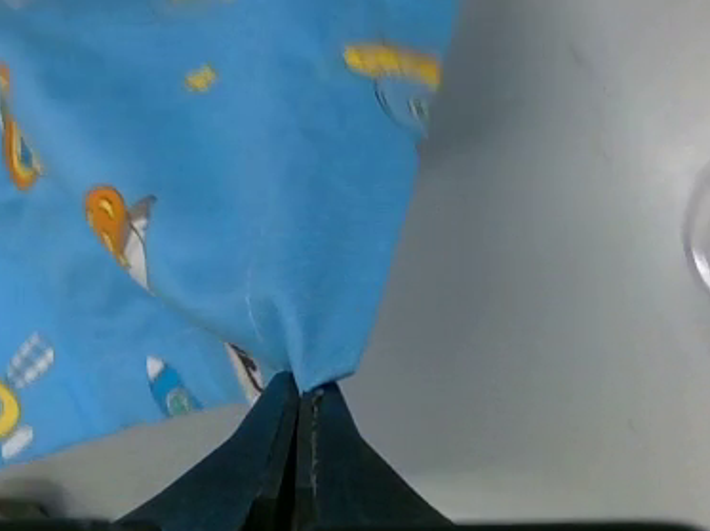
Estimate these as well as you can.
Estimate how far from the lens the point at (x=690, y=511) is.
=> about 14.7 inches
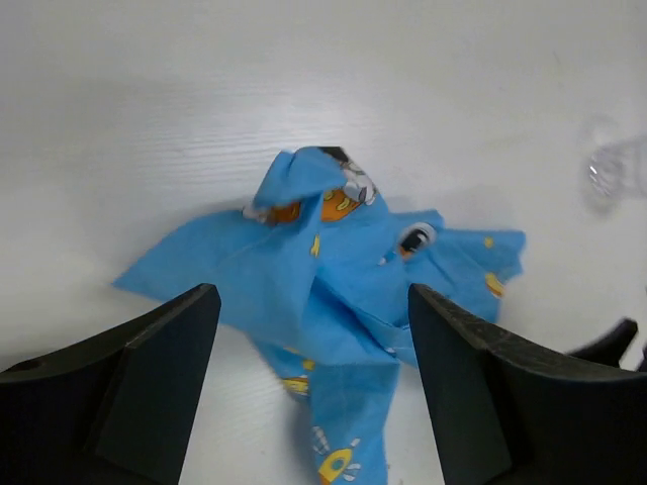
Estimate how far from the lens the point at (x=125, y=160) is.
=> about 10.6 inches
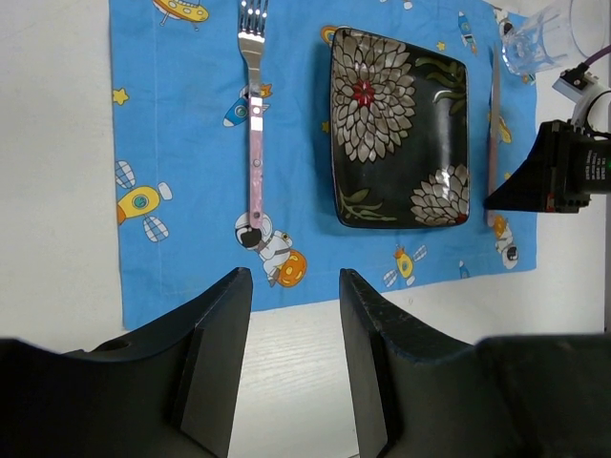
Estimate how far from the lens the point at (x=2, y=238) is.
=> about 9.9 inches
